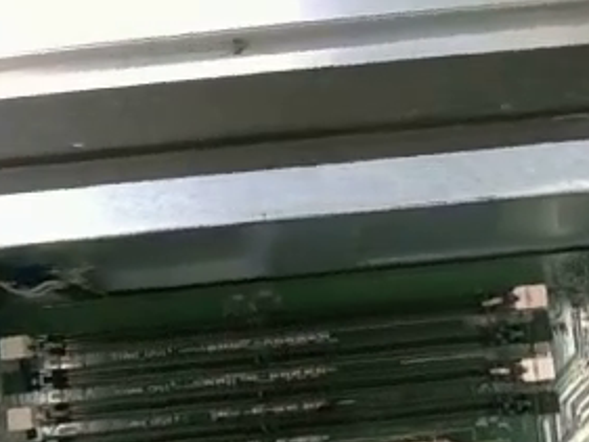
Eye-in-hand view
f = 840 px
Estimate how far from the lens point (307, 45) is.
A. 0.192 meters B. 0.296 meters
B.
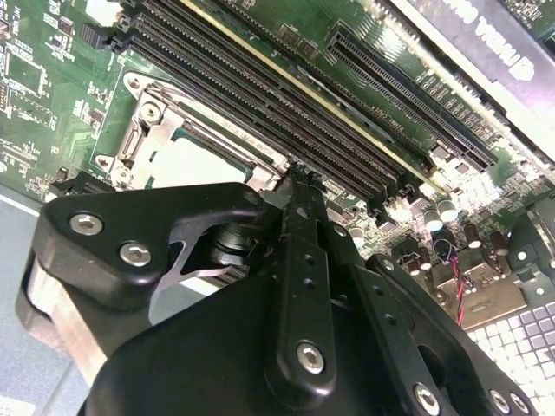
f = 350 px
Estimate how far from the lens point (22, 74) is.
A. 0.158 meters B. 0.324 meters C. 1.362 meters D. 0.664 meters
A.
